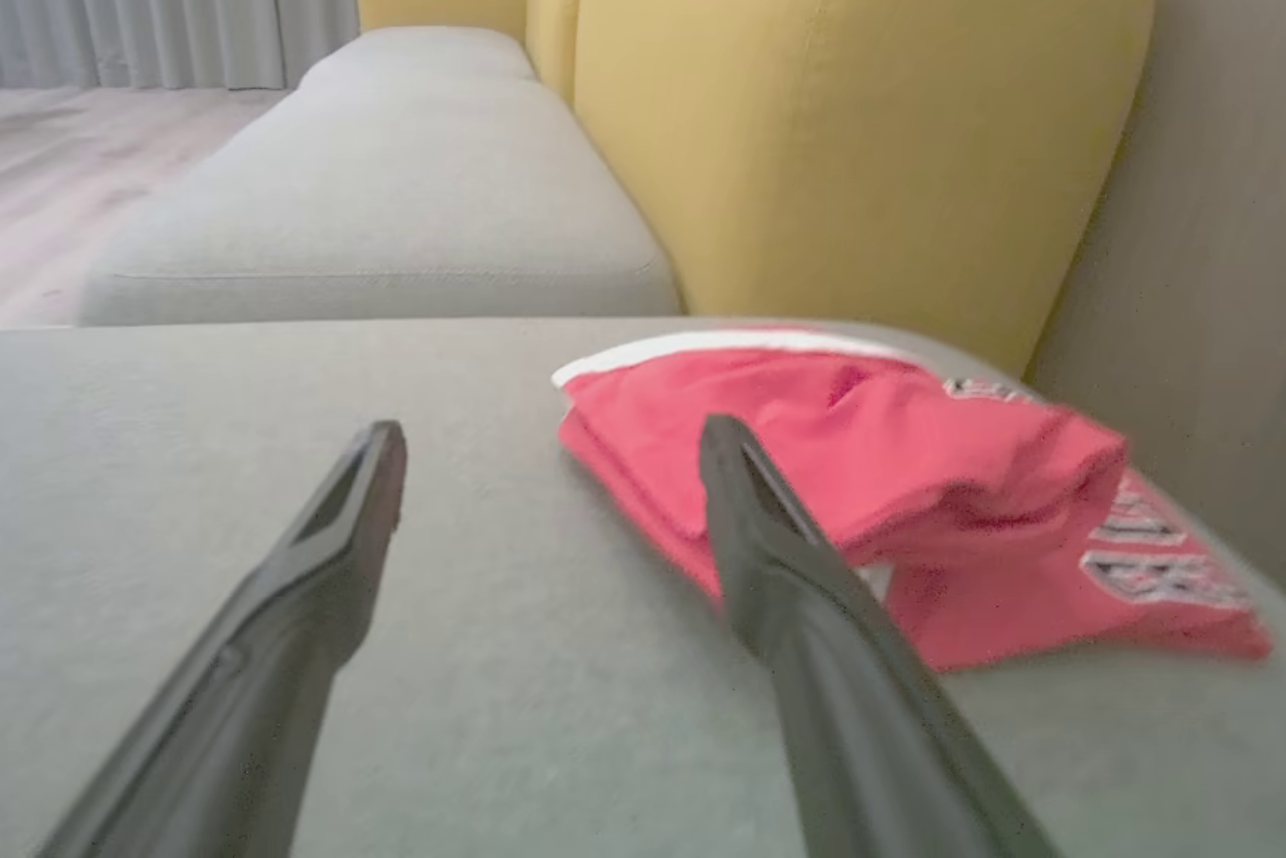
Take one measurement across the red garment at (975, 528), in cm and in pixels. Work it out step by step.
True span: about 26.6 cm
Edges: (570, 398), (1255, 618)
Span in the image = sqrt((1255 - 570)^2 + (618 - 398)^2) = 719 px
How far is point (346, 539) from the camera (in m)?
0.083
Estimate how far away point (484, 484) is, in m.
0.312
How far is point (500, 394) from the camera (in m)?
0.378
